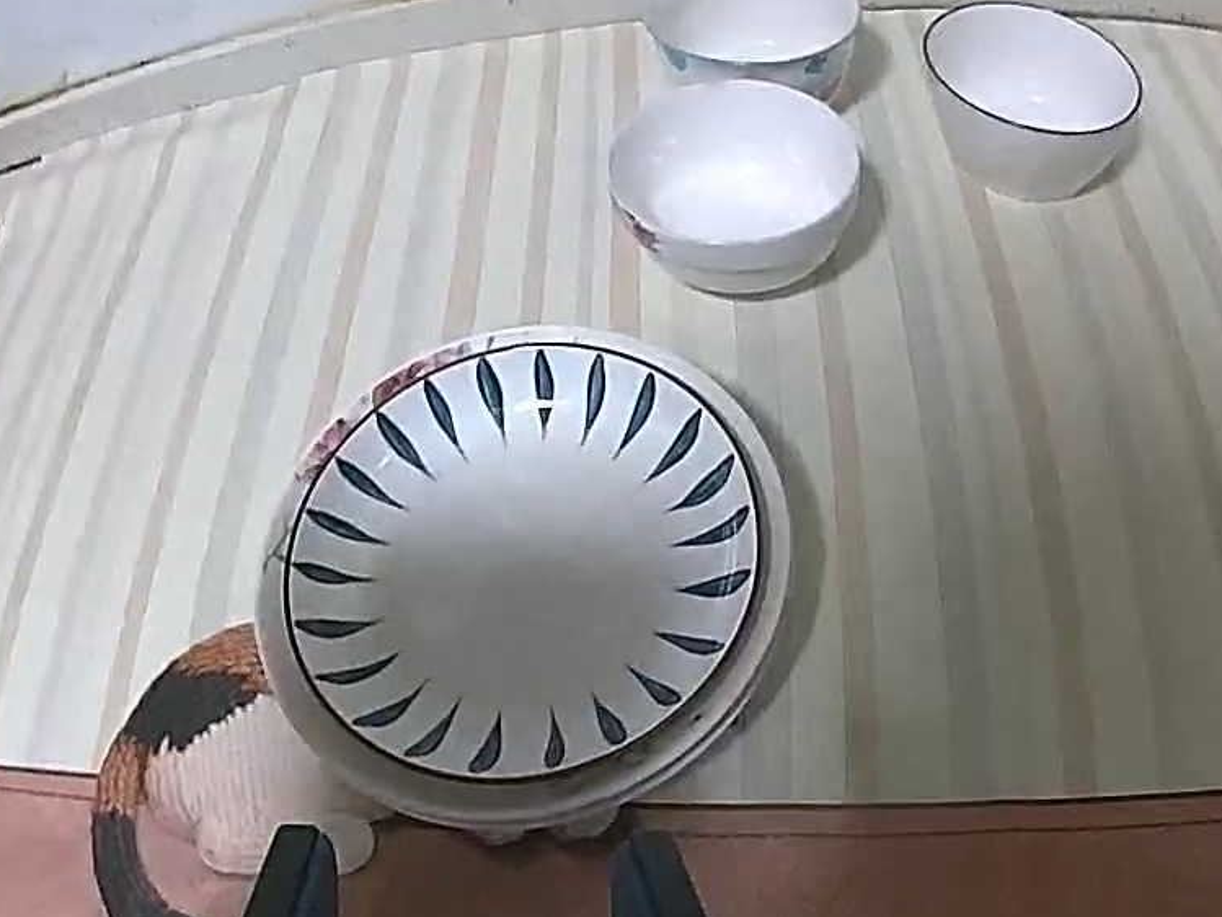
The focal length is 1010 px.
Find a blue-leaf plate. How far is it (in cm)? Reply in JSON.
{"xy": [524, 567], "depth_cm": 39.9}
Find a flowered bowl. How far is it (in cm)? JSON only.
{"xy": [733, 178], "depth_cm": 46.4}
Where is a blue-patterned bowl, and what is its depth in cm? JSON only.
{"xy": [749, 13], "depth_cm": 48.1}
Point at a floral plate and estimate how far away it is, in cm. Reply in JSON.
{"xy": [322, 456], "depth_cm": 41.5}
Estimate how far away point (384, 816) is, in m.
0.39
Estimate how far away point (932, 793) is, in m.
0.34
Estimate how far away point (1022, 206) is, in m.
0.42
